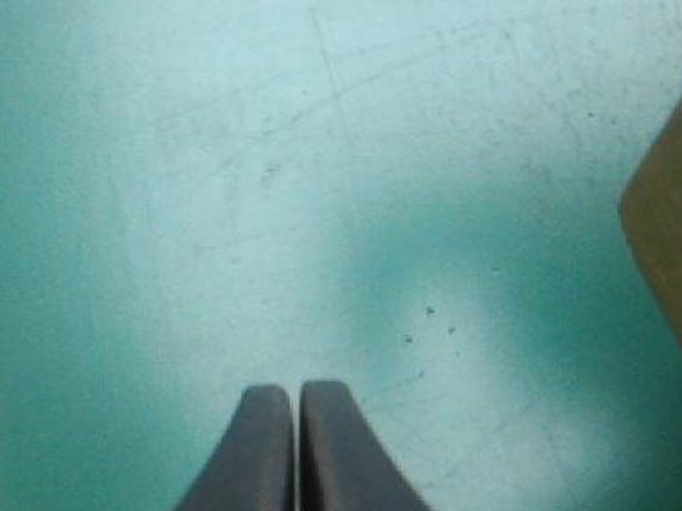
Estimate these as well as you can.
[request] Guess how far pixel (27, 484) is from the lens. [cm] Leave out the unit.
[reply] 29.1
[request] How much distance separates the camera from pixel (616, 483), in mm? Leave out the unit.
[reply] 334
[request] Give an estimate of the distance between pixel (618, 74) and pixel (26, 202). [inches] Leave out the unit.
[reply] 9.2
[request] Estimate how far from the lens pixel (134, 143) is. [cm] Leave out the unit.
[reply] 31.6
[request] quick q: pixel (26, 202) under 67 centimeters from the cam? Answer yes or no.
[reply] yes
